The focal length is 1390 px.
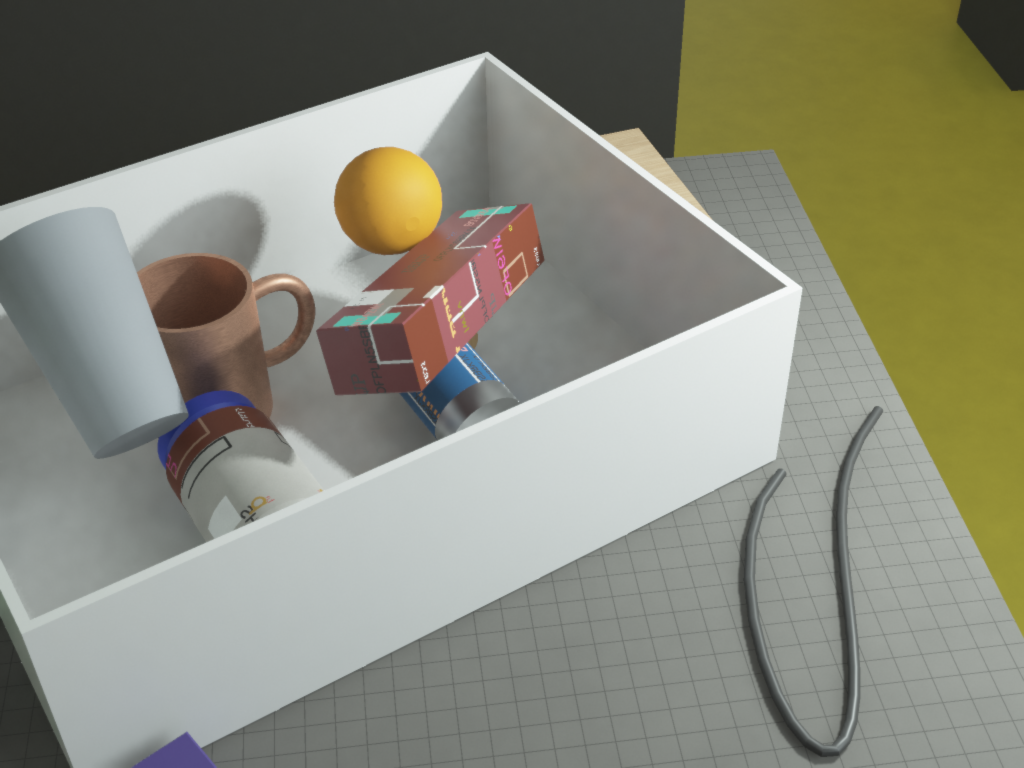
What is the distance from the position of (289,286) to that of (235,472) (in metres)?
0.141

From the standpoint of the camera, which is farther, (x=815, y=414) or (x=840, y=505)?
(x=815, y=414)

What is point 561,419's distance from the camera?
2.138 feet

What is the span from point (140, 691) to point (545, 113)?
0.428 m

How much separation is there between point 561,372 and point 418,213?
0.135m

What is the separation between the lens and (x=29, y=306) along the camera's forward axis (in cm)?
67.8

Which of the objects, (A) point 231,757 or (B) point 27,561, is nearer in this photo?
(A) point 231,757

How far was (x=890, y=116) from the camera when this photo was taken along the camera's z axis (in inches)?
110.28

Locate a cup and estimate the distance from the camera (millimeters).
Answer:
(90, 328), 676 millimeters

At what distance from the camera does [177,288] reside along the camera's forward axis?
79.0cm

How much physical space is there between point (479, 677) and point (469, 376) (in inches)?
6.60

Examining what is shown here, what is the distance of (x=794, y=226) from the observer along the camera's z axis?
952 millimetres

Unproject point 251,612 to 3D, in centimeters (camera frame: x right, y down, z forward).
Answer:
(-11.4, 10.0, 60.7)

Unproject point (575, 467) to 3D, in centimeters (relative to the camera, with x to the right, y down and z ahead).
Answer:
(3.1, 4.1, 67.9)

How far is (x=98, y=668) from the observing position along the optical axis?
574 mm

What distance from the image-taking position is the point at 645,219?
0.793m

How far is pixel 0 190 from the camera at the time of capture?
133.8cm
